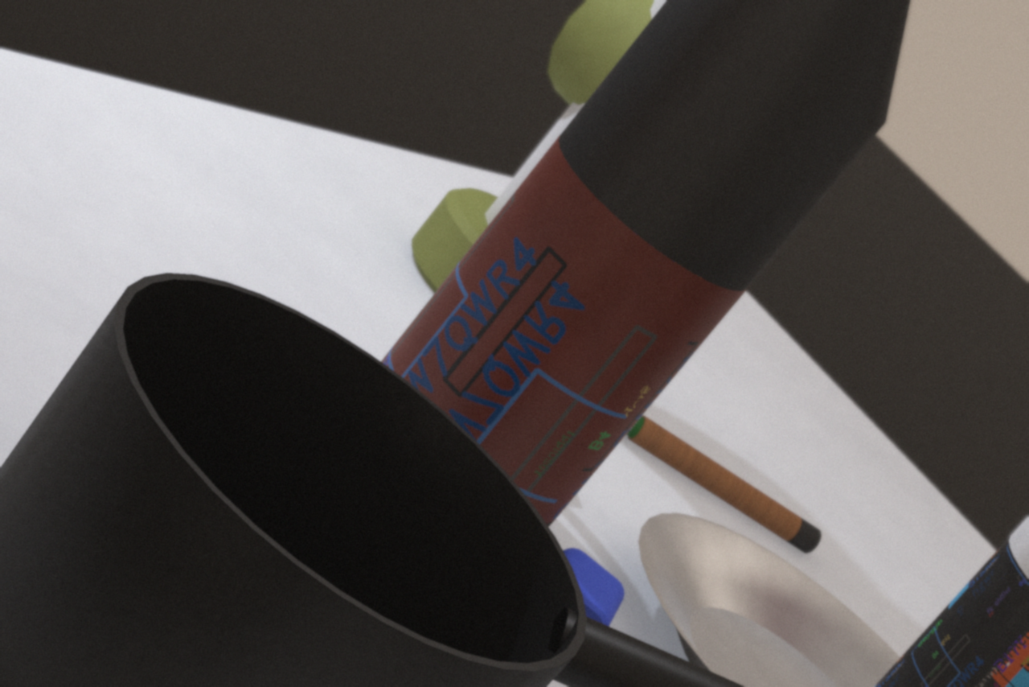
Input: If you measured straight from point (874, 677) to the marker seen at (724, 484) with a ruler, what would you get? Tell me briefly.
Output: Close to 0.13 m.
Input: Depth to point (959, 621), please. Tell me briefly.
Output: It's roughly 1.02 m from the lens.
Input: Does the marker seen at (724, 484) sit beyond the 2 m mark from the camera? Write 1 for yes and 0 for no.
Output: 0
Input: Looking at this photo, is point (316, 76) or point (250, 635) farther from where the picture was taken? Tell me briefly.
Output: The farther one is point (316, 76).
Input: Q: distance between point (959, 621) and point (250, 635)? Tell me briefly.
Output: Around 0.33 m.
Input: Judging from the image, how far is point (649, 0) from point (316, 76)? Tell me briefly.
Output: They're about 2.52 m apart.
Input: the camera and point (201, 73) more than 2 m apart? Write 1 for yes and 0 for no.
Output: 1
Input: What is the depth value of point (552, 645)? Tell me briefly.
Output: Close to 0.87 m.
